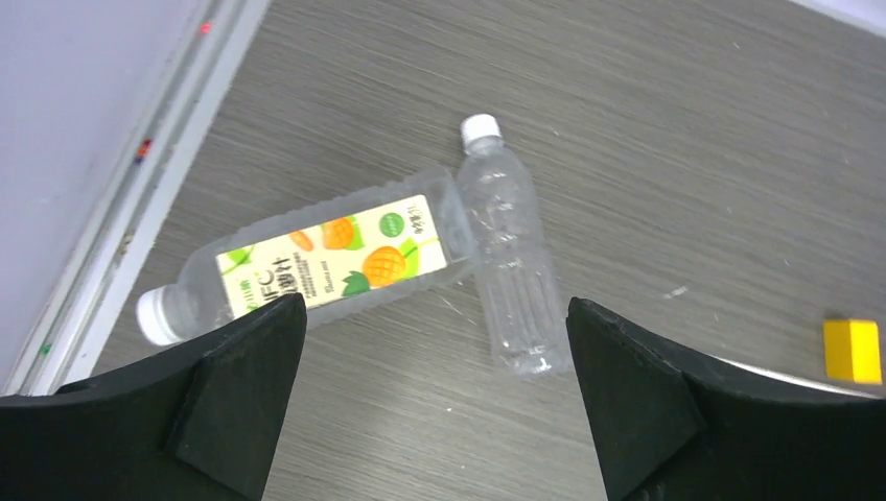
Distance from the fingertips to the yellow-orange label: 15cm.
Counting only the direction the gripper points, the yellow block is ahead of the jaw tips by 11cm.
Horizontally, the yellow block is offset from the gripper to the right.
